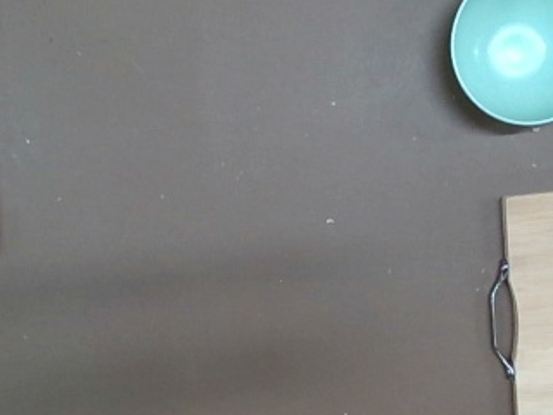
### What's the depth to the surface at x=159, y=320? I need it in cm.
65.7 centimetres.

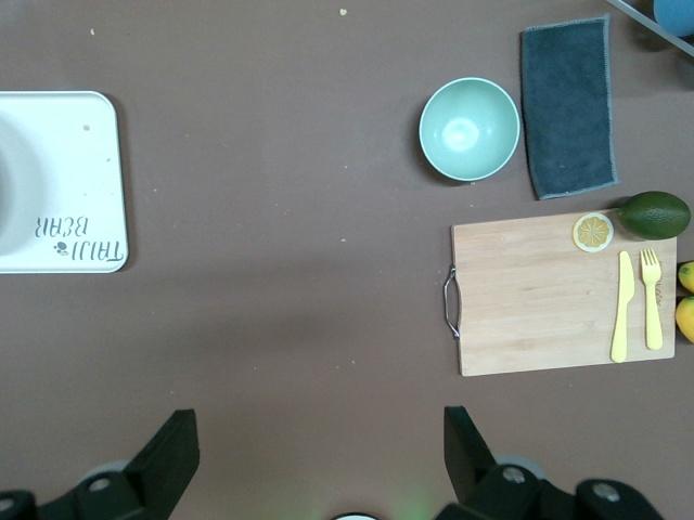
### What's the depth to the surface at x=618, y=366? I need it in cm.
65.5 centimetres.

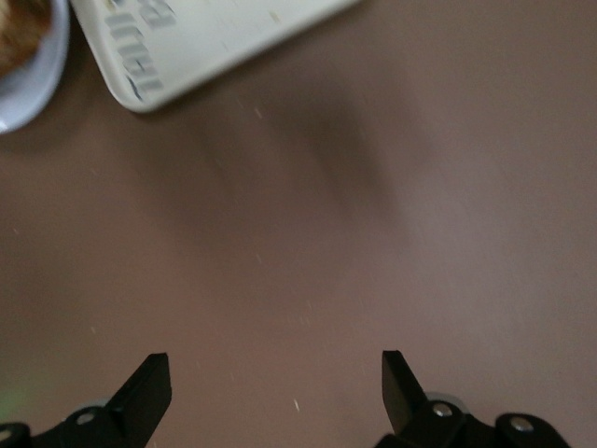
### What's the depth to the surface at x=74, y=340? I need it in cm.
42.7 centimetres.

